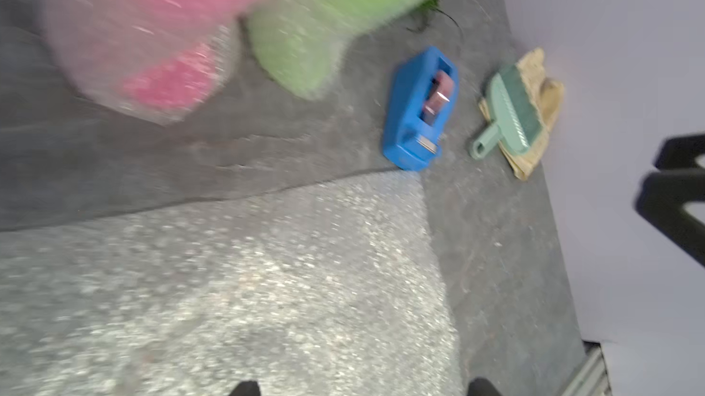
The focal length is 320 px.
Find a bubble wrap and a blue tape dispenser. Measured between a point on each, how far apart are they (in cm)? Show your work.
Bubble wrap: pixel (77, 339), depth ≈ 18.9 cm
Blue tape dispenser: pixel (424, 91), depth ≈ 33.1 cm
Offset across the image ≈ 30.1 cm
Depth offset = 33.1 - 18.9 = 14.2 cm
Straight-line distance = √(offset across the image² + depth offset²) = √(30.1² + 14.2²) = 33.3 cm
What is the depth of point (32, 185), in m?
0.19
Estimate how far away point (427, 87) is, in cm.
33.2
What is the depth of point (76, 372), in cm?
18.7
